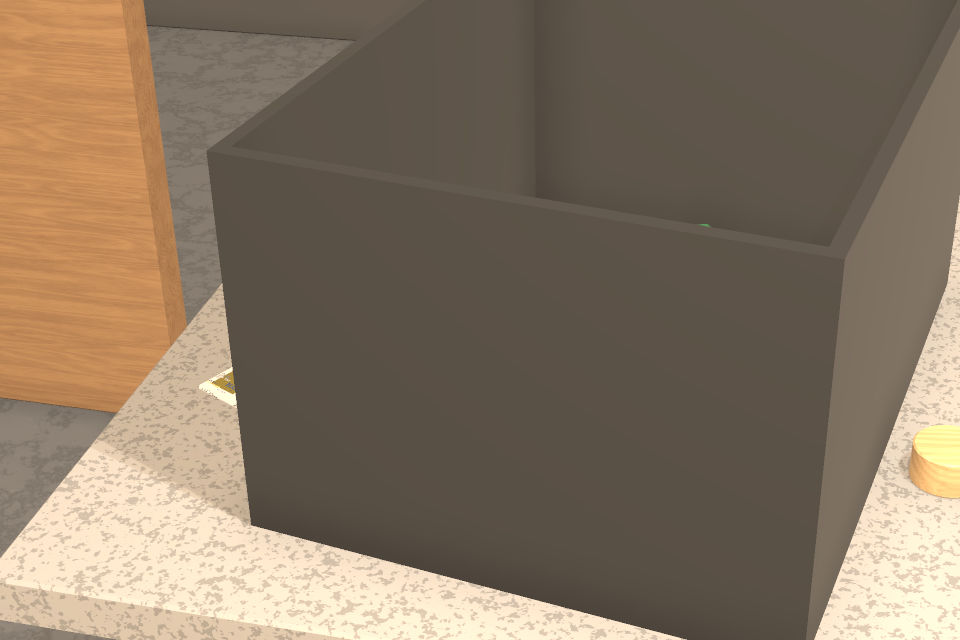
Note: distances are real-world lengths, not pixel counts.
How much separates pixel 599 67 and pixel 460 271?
1.321 feet

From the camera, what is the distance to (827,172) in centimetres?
106.5

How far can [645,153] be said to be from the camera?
1113mm

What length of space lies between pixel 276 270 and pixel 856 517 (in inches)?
12.97

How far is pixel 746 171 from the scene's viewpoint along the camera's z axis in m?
1.089

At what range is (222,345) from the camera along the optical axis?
1032mm

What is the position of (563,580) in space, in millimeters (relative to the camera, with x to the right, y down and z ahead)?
(41, 128, 798)

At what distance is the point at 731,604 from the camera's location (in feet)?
2.500

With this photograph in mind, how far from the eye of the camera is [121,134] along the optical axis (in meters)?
1.951

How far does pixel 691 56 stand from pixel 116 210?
1114 millimetres

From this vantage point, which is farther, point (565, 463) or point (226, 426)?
point (226, 426)

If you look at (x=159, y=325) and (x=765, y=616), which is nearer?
(x=765, y=616)

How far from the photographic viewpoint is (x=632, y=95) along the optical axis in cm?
109.6

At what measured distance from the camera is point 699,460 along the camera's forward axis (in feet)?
2.393

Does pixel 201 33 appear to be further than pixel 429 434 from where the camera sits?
Yes

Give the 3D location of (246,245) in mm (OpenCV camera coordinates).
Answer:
(-112, -36, 776)

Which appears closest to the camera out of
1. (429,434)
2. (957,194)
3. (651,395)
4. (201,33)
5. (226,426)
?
(651,395)

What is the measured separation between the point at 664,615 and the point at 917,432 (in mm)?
233

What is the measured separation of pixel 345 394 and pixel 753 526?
0.683 feet

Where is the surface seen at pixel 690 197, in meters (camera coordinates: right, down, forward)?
(0.145, -0.084, 1.115)

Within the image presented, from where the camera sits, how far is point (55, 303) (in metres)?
2.108

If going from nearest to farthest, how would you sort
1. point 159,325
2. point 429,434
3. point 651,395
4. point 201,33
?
point 651,395
point 429,434
point 159,325
point 201,33

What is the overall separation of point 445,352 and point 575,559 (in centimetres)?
12.3
